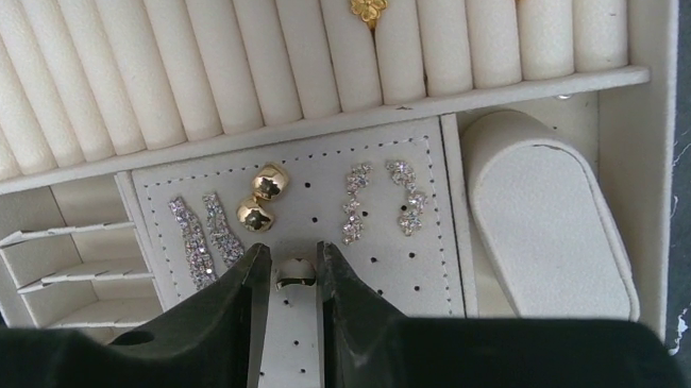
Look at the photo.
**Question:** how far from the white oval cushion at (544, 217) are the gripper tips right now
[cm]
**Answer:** I estimate 7.6 cm.

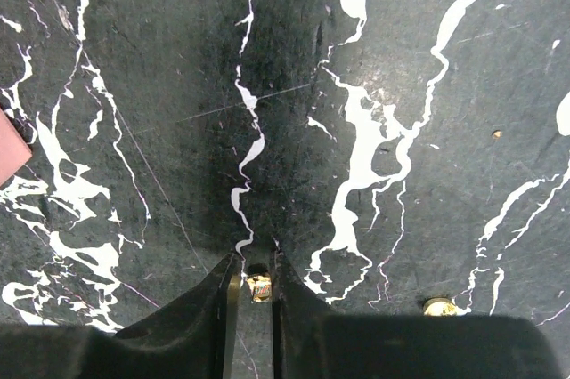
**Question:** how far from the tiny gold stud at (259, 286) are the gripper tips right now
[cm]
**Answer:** I estimate 1.4 cm.

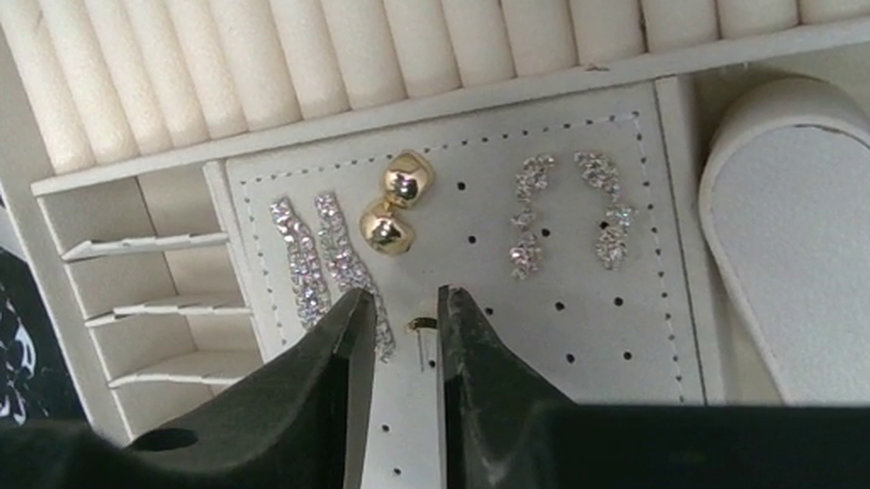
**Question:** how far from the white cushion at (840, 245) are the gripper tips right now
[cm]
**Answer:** I estimate 8.0 cm.

